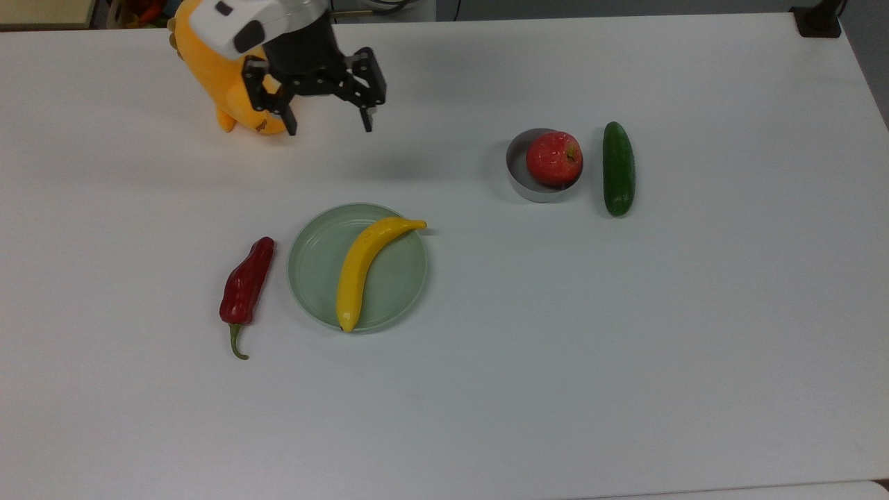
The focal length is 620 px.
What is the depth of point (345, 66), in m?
0.66
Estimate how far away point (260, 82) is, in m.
0.67
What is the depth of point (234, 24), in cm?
54.2
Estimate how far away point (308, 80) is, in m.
0.66
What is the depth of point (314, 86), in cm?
67.2
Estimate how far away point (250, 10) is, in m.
0.54
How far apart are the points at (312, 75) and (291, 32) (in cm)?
7.0
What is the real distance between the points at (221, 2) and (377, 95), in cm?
18.5
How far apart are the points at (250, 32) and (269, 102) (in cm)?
15.3
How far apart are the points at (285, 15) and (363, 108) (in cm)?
15.9
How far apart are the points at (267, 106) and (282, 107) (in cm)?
2.0
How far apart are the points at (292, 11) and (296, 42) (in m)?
0.04
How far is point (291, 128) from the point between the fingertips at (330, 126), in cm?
4.5
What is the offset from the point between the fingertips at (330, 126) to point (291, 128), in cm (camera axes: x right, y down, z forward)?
-4.4, 0.4, -0.9
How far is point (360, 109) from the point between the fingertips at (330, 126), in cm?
5.9
